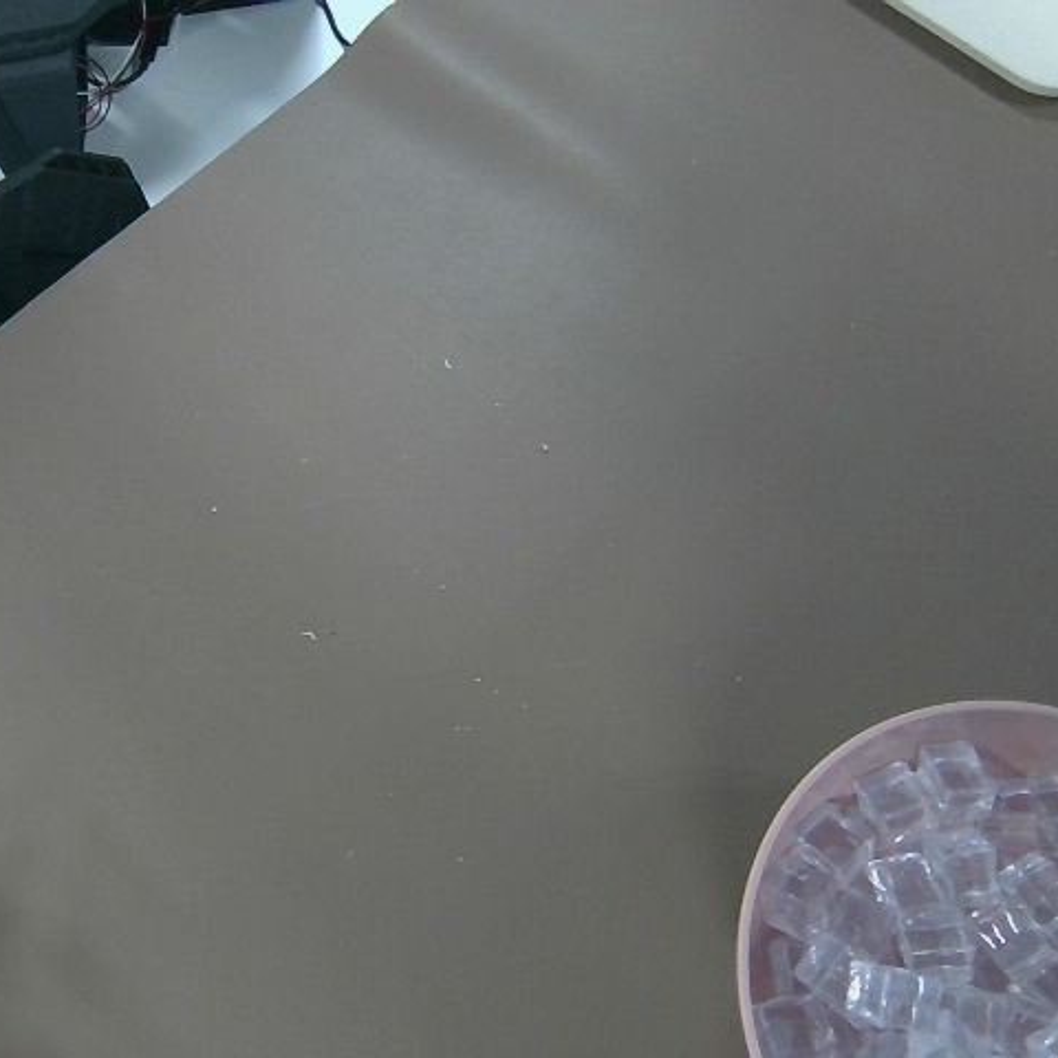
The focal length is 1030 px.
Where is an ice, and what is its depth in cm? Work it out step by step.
Position in the image: (953, 772)
Endpoints: (942, 746), (975, 818)
Apparent size = √((975 - 942)² + (818 - 746)²) = 79 px
Physical size ≈ 3.2 cm
Depth = focal length · physical size / apparent size = 1030 · 3.2 / 79 = 41.7 cm
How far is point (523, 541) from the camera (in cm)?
51.0
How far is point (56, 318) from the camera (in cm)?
58.3
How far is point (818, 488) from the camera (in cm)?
50.7
